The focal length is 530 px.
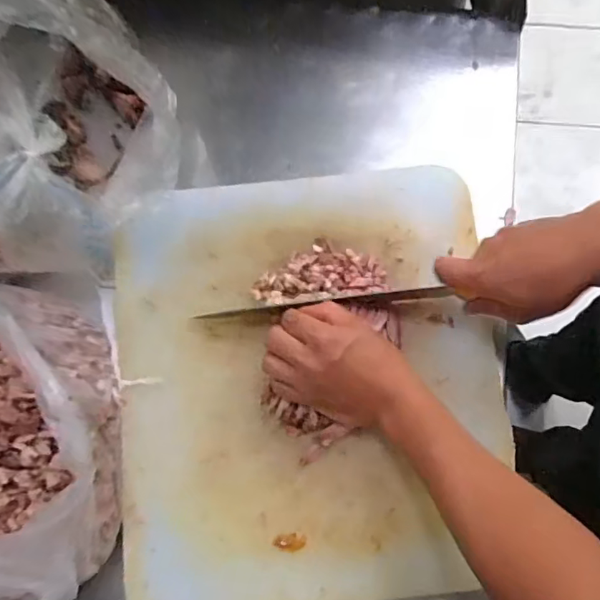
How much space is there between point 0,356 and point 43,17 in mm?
287

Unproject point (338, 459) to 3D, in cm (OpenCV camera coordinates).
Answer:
(3.5, 14.2, 45.7)

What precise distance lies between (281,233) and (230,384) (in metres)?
0.15

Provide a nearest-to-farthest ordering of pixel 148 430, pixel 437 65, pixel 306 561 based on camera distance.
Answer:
pixel 306 561
pixel 148 430
pixel 437 65

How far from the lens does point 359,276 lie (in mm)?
496

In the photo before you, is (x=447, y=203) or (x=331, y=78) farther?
(x=331, y=78)

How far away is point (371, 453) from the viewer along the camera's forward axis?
1.486 feet

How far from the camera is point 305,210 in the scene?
1.723 feet

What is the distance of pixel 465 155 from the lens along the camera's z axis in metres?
0.59

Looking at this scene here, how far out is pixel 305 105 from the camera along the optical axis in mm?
590

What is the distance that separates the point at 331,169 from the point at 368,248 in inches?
5.45

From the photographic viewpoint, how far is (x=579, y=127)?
1.35m

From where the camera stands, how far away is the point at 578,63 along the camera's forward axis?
4.540 ft

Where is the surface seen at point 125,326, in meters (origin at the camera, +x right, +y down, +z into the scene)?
(-0.157, 0.028, 0.526)

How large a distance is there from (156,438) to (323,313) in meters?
0.19

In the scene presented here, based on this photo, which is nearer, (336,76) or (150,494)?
(150,494)

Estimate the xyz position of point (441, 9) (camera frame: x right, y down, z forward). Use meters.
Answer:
(0.161, -0.319, 0.600)

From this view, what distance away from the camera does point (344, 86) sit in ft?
1.92

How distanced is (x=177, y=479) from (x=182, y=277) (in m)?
0.19

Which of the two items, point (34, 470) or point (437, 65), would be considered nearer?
point (34, 470)

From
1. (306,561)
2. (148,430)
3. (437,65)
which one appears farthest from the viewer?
(437,65)

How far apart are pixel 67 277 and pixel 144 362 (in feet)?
0.43

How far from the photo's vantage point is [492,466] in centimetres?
34.0
